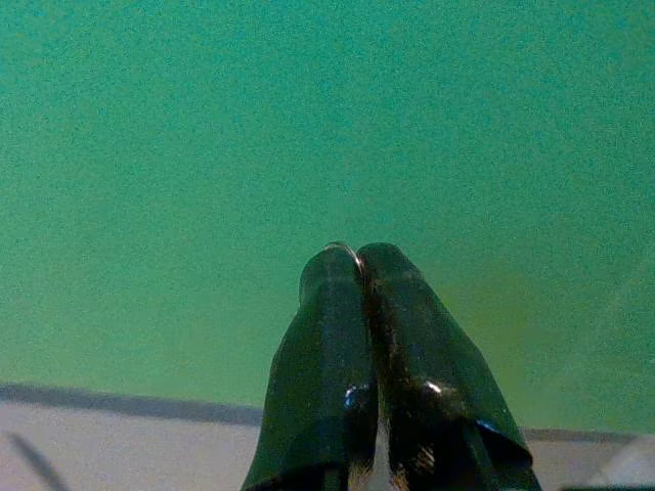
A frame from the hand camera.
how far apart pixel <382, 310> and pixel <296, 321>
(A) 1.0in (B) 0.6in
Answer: B
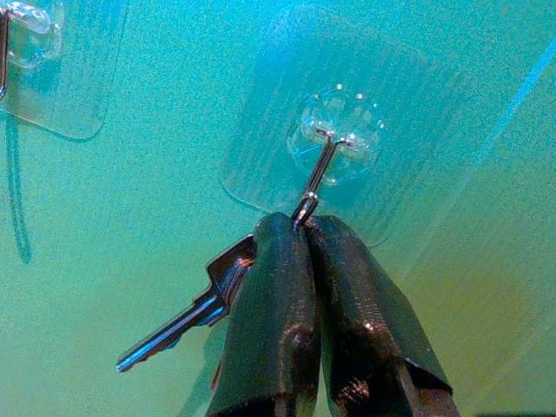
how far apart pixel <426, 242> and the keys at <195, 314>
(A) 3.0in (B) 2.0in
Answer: A
